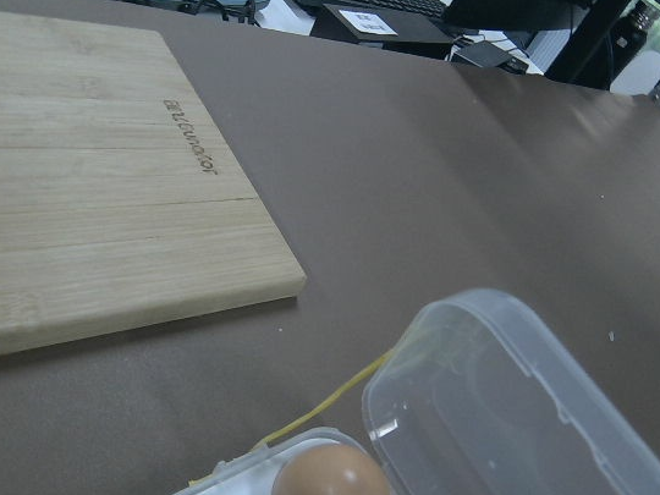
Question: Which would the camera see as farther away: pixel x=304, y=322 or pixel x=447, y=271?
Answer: pixel x=447, y=271

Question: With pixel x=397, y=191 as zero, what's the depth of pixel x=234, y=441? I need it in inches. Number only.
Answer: -8.1

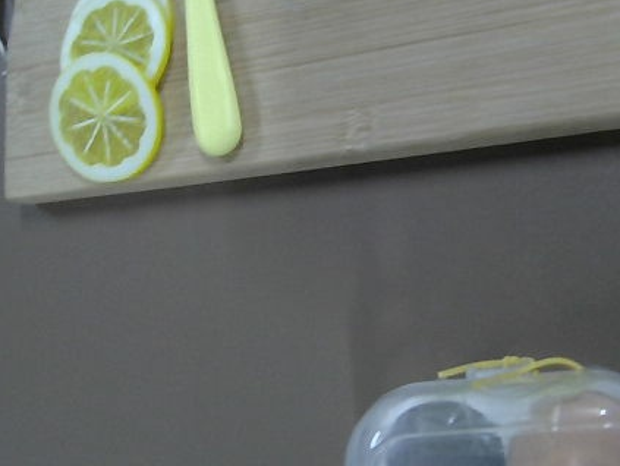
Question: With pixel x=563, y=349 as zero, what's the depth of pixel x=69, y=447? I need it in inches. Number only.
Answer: 3.5

